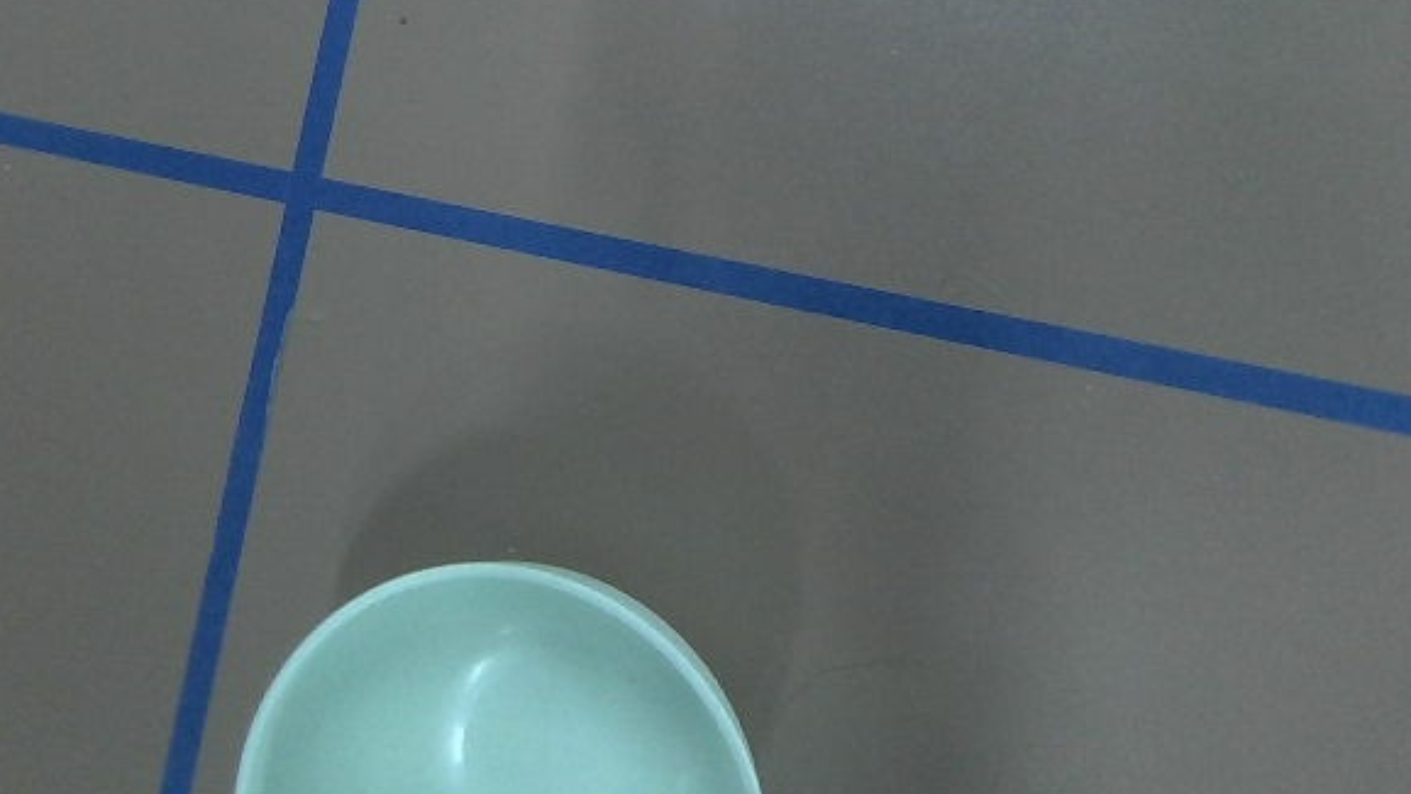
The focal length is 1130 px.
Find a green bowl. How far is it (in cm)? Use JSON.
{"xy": [494, 692], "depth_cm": 31.9}
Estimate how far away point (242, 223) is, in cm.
35.0
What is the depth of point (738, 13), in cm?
32.6
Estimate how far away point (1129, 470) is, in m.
0.302
